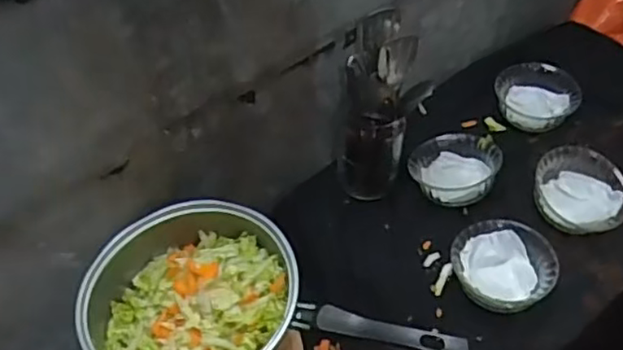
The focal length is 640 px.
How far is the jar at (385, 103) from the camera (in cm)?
73.2
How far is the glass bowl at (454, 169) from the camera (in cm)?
78.4
